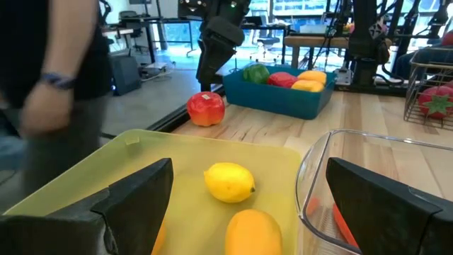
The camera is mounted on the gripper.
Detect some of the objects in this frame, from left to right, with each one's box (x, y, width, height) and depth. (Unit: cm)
1. yellow plastic bin: [6, 130, 296, 125], 27.2 cm
2. black computer tower: [110, 55, 32, 41], 337.1 cm
3. office chair: [119, 11, 30, 43], 366.8 cm
4. red apple: [187, 92, 38, 35], 46.3 cm
5. yellow lemon: [204, 162, 51, 41], 27.3 cm
6. teal plastic bin: [223, 67, 113, 53], 50.0 cm
7. orange mango: [225, 209, 57, 46], 19.6 cm
8. green avocado: [243, 64, 27, 20], 60.6 cm
9. office chair: [250, 10, 30, 52], 470.9 cm
10. clear plastic bin: [296, 130, 157, 125], 34.6 cm
11. red strawberry: [418, 86, 35, 33], 46.1 cm

